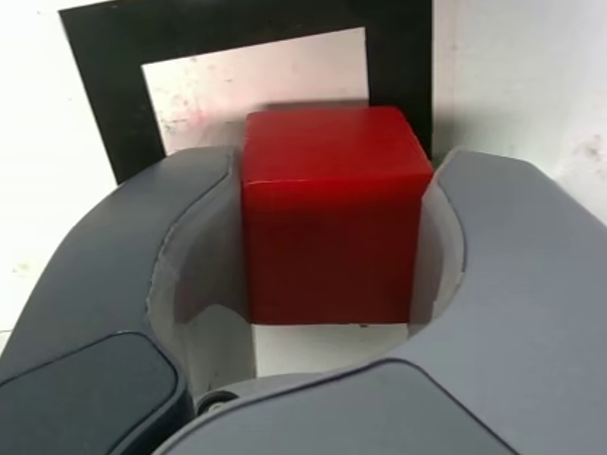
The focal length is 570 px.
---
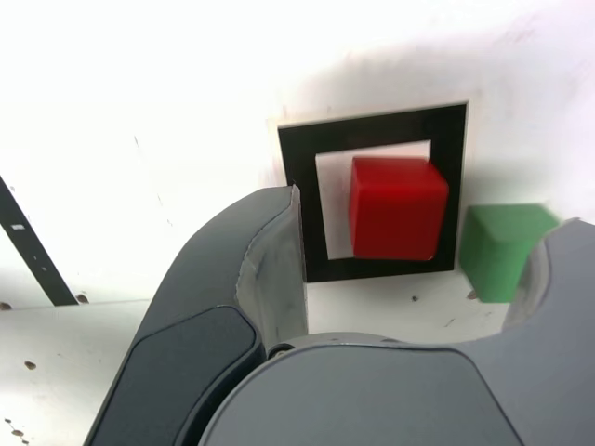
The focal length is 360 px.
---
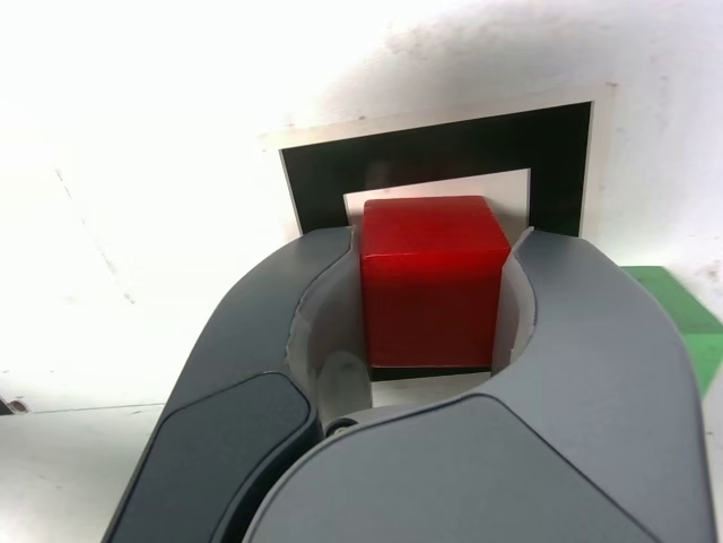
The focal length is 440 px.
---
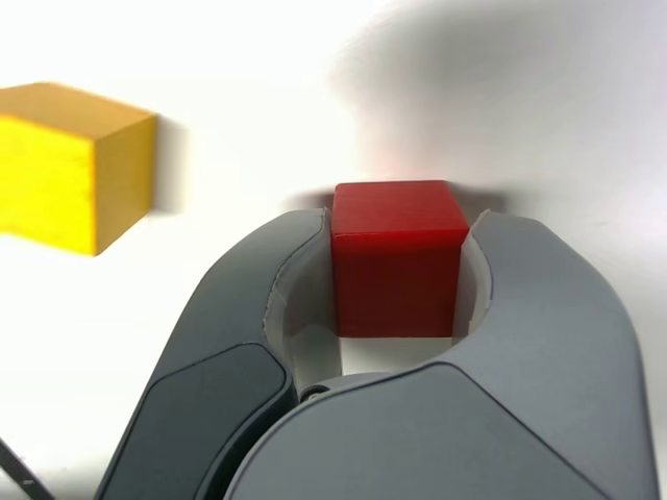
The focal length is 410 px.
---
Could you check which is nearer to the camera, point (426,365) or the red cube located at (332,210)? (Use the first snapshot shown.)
point (426,365)
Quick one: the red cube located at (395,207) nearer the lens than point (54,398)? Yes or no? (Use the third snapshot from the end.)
Yes.
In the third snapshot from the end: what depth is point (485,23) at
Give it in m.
0.16
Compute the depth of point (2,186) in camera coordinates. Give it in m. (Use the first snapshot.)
0.17
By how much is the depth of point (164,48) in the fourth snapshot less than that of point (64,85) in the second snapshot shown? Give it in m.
0.05
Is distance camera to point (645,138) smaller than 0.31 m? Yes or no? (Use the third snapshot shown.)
Yes.
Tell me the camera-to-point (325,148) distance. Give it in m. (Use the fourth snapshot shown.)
0.15
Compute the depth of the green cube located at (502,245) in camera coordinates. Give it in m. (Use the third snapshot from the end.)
0.18
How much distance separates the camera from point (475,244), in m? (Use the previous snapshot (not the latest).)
0.11
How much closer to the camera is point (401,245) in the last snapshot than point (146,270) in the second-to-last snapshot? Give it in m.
0.06
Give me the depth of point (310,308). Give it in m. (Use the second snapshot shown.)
0.25
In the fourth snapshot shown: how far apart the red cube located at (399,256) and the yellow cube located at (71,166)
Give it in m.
0.10
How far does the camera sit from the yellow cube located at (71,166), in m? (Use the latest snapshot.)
0.12
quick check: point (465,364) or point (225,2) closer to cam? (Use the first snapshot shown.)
point (465,364)
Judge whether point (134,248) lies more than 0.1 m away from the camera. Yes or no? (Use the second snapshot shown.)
Yes.
